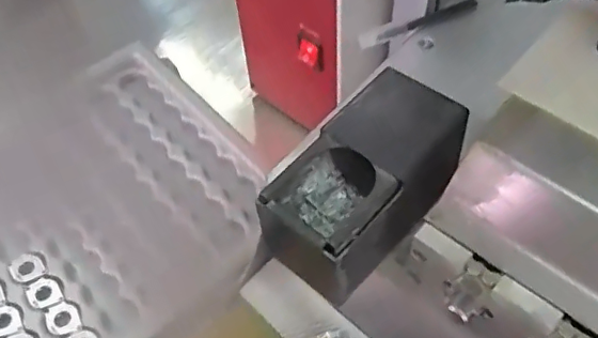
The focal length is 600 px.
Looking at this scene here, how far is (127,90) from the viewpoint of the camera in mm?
642

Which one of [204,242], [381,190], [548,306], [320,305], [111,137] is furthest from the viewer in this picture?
[111,137]

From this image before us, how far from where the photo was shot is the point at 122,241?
1.726 ft

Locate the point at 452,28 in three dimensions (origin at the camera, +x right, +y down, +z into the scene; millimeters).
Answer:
(114, -105, 450)

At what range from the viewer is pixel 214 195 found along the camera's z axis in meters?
0.55

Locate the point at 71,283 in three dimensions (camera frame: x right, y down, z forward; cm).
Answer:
(-19.0, 9.6, 50.3)

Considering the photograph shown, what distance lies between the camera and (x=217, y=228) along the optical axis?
1.729ft

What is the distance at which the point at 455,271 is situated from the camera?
0.28 m

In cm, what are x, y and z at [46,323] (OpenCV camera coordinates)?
(-20.1, 12.3, 48.1)

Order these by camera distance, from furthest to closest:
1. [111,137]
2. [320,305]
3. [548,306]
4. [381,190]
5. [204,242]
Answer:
[111,137] > [204,242] > [320,305] > [381,190] > [548,306]

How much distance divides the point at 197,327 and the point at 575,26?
32.7 centimetres

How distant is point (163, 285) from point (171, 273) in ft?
0.04

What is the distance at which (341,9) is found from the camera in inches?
17.96

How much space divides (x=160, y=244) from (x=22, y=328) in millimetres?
125

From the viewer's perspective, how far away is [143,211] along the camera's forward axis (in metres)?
0.54

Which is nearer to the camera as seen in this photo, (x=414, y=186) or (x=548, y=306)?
(x=548, y=306)

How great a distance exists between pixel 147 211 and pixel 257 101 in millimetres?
183

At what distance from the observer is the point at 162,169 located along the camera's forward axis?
57.1cm

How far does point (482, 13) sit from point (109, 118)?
1.215 feet

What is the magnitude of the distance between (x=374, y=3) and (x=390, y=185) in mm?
227

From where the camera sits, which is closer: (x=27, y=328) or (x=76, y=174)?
(x=27, y=328)

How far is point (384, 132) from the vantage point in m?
0.31

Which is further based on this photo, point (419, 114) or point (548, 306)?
point (419, 114)
